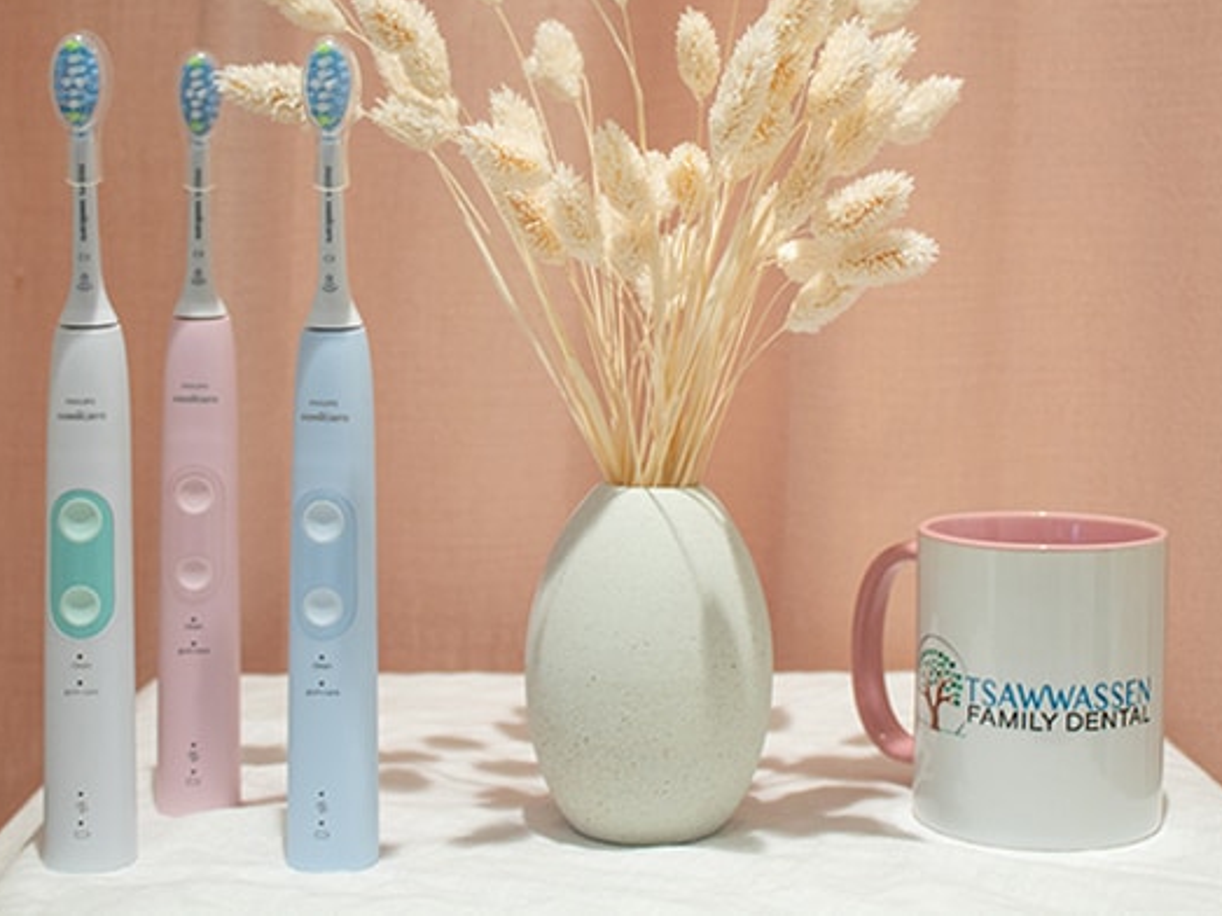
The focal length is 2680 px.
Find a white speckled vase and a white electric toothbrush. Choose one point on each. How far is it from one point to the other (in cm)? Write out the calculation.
White speckled vase: pixel (650, 667), depth: about 82.5 cm
White electric toothbrush: pixel (92, 524), depth: about 80.5 cm
Gap in the image plane: about 17.4 cm
Depth gap = 82.5 - 80.5 = 2.0 cm
Straight-line distance = sqrt(gap in the image plane^2 + depth gap^2) = sqrt(17.4^2 + 2.0^2) = 17.5 cm
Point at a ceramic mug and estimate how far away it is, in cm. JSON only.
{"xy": [1026, 676], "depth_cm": 83.2}
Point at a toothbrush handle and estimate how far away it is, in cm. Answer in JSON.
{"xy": [335, 613], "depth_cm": 80.6}
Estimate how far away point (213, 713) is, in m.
0.87
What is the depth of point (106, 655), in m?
0.80
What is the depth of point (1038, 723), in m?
0.83
